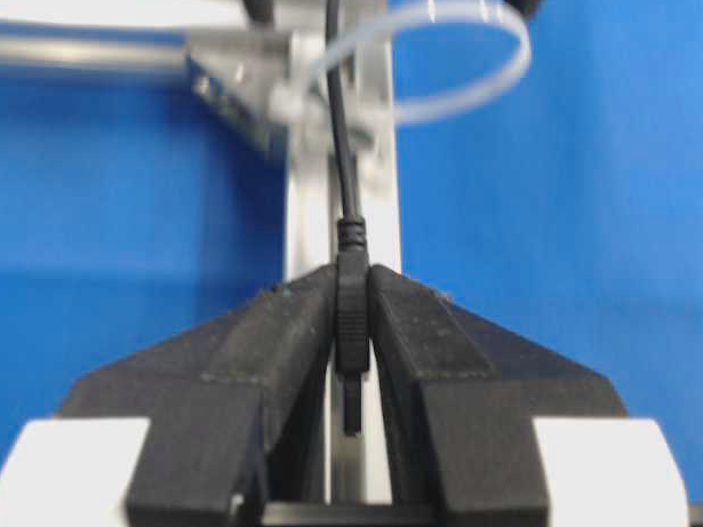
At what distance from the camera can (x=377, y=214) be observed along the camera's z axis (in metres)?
0.190

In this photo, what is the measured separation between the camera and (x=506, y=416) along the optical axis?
0.070 m

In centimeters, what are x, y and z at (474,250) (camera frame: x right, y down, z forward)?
(3.8, -0.4, 22.3)

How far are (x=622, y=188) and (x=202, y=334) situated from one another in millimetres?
184

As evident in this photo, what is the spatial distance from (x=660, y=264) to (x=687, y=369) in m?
0.034

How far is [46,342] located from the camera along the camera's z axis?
193mm

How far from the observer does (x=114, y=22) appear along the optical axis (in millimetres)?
204

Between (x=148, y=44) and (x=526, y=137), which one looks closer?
(x=148, y=44)

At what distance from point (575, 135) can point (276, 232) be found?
0.108m

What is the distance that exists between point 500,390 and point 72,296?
0.513ft

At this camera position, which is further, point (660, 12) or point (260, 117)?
point (660, 12)

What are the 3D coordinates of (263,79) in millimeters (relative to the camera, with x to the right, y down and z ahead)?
(-25, -53, 208)

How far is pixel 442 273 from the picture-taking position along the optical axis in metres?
0.218

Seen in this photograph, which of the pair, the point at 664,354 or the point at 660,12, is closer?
the point at 664,354

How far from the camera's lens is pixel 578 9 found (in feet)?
0.885

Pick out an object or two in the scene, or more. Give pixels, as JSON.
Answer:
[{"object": "wire", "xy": [342, 158]}]

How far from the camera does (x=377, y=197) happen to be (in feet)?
0.626

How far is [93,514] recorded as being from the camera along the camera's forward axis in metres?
0.060
